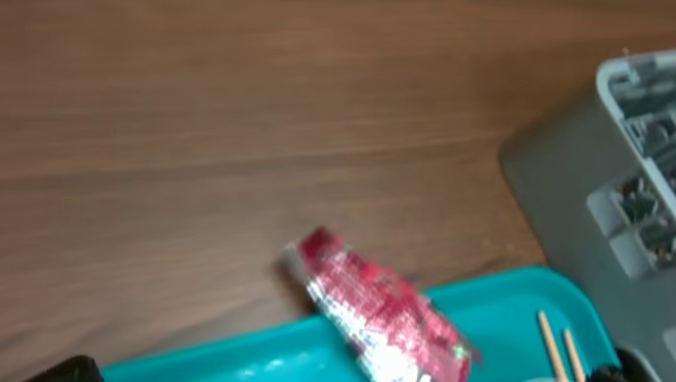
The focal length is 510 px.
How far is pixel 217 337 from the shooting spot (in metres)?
0.284

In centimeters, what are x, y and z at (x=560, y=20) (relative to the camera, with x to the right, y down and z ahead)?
(22.4, -17.1, 50.8)

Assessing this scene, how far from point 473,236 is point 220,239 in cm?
17.9

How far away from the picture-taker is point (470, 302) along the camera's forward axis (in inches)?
13.15

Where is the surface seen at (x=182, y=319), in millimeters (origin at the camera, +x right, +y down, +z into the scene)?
(-88, 72, 283)

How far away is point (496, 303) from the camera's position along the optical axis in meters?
0.344

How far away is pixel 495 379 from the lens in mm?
318

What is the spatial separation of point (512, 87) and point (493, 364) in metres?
0.244

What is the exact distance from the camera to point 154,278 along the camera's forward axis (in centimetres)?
28.8

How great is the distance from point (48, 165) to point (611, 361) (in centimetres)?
38.0

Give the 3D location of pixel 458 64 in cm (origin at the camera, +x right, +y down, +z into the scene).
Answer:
(10.4, -10.9, 43.7)

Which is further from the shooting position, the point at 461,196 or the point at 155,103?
the point at 461,196

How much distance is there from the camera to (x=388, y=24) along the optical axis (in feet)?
1.418

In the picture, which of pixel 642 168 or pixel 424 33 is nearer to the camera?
pixel 642 168

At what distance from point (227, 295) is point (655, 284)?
0.263 meters

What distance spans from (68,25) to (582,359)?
0.418 m

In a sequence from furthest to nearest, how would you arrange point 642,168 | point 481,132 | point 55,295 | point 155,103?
point 481,132 > point 155,103 > point 642,168 > point 55,295

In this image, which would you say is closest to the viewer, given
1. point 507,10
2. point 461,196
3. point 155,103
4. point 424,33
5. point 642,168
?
point 642,168

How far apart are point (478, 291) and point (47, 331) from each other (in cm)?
25.4

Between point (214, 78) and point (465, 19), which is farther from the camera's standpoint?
point (465, 19)

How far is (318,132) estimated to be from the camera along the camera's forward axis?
1.196 ft

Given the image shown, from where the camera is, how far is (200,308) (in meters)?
0.288

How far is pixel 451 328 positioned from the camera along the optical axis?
12.05 inches
